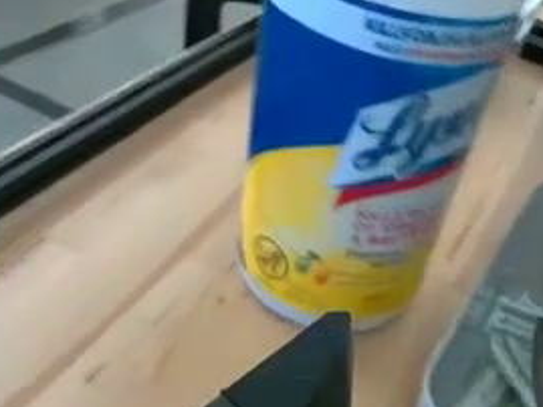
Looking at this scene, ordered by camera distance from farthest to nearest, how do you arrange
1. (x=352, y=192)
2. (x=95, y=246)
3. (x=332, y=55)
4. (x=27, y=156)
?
(x=27, y=156), (x=95, y=246), (x=352, y=192), (x=332, y=55)

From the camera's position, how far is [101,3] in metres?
2.85

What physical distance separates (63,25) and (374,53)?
2625 millimetres

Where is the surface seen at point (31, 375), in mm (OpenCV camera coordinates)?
(-107, 79, 317)

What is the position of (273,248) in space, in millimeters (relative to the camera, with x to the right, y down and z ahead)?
(2, 23, 330)

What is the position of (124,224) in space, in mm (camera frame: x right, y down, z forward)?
(-83, 13, 403)

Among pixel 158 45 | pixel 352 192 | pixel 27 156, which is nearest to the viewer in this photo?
pixel 352 192

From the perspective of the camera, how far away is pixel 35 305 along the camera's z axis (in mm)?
349

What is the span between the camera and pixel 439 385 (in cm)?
30.3

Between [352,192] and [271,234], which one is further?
[271,234]

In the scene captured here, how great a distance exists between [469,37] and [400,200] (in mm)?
79

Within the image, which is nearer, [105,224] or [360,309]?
[360,309]

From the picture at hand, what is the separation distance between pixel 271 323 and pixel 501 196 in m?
0.21

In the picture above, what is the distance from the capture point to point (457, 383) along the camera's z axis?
1.007 feet

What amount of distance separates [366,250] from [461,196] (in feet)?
0.59

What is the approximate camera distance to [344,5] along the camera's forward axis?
24.1cm

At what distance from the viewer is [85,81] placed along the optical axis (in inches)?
93.12

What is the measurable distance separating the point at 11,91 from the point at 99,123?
6.475 feet

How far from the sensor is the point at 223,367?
0.33 m

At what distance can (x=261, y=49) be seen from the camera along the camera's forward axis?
29.1 centimetres

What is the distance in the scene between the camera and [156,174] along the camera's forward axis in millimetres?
442

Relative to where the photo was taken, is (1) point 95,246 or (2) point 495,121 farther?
(2) point 495,121

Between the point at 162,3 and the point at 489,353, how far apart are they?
2812mm
